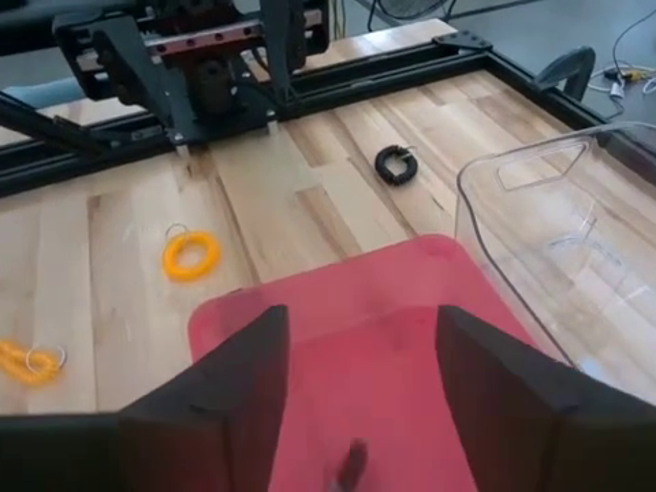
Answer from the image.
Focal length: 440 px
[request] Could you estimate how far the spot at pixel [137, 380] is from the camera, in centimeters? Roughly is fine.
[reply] 32 cm
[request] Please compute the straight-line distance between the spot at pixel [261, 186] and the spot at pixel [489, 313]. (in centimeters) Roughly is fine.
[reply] 27 cm
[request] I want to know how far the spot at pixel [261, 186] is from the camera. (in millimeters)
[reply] 462 mm
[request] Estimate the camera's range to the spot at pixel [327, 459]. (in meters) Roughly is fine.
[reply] 0.28 m
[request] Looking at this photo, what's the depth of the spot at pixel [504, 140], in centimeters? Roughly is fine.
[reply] 50 cm
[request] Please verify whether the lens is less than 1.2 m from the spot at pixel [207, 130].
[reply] Yes
